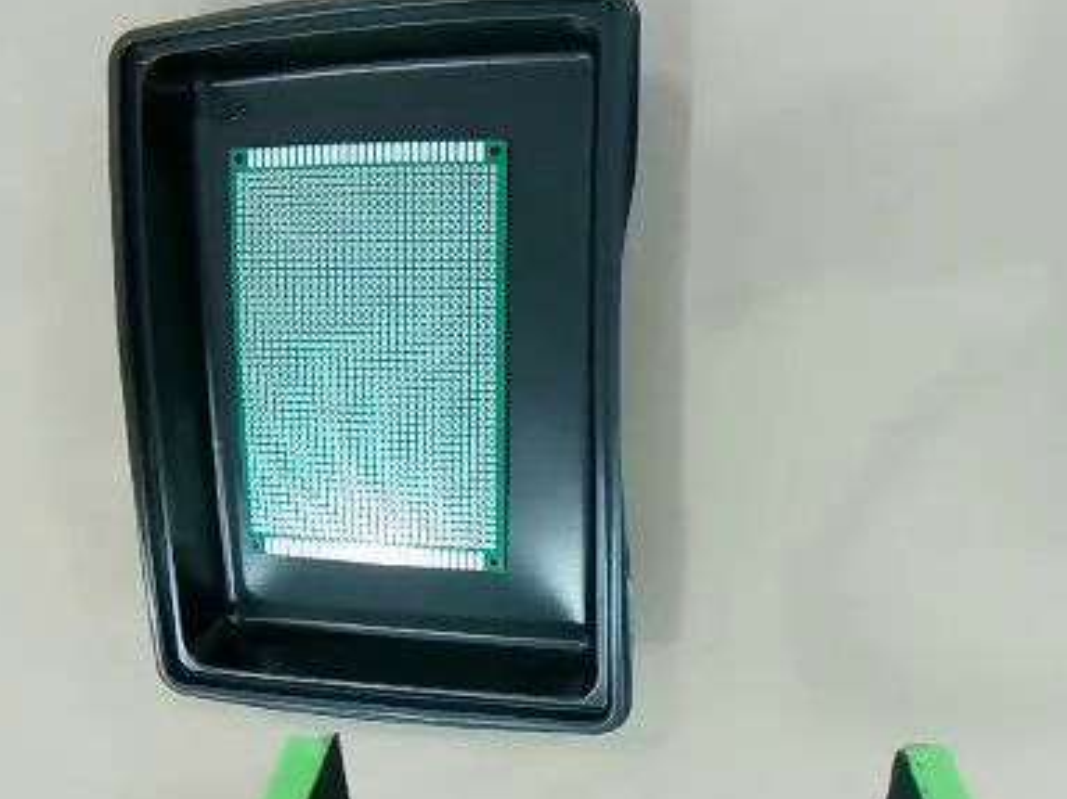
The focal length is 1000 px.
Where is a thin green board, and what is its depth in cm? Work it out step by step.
Pixel: (369, 249)
Opposite edges: (366, 560), (369, 142)
Size in the image = sqrt((369 - 366)**2 + (560 - 142)**2) = 418 px
Real size ~ 12.0 cm
Depth = focal length * real size / size in the image = 1000 * 12.0 / 418 = 28.7 cm
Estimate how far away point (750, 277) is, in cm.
25.1
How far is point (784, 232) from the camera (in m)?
0.247
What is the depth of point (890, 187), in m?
0.240
